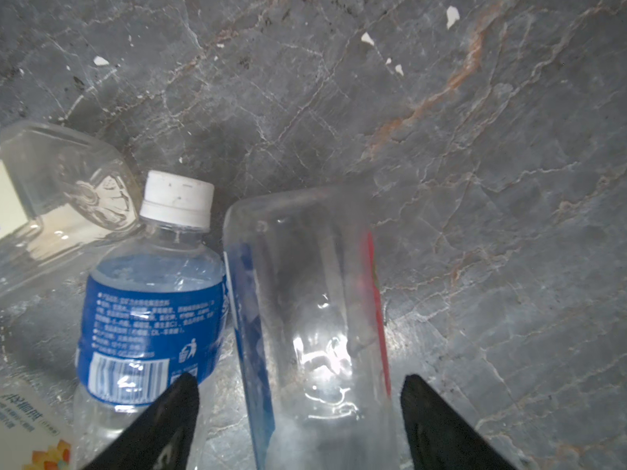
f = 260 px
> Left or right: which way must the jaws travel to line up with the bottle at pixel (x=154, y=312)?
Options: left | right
left
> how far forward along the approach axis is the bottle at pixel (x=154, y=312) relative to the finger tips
0.019 m
